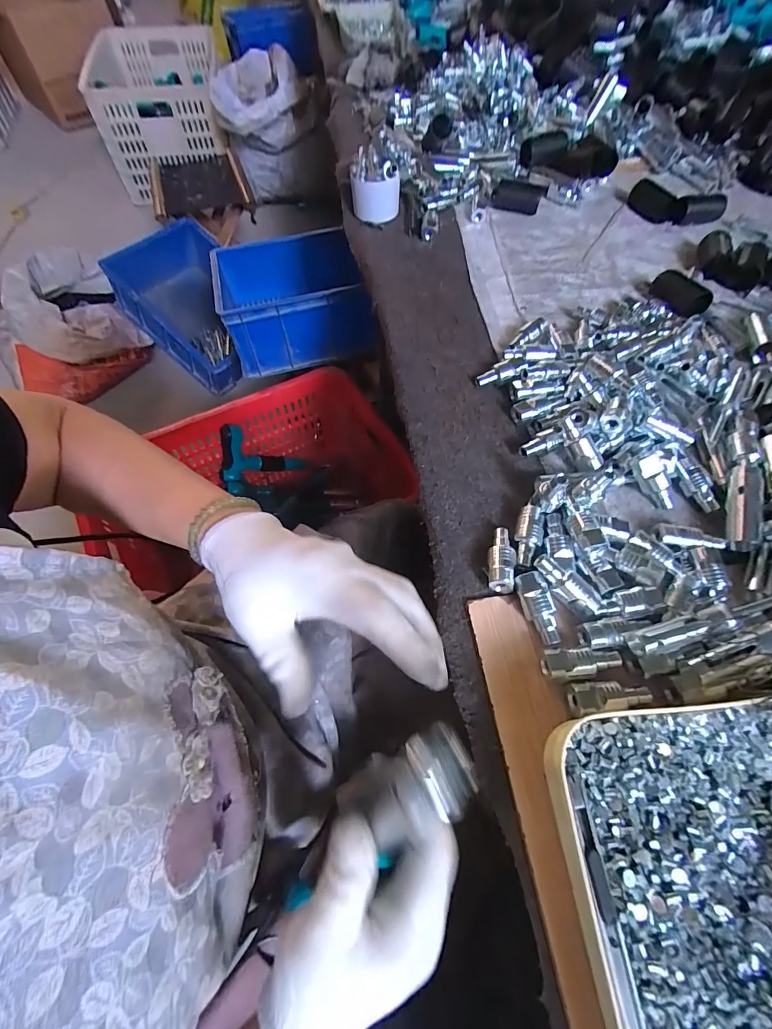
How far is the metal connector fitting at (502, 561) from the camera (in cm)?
32.0
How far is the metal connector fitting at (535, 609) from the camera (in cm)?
29.8
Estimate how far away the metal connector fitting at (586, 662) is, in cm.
27.9
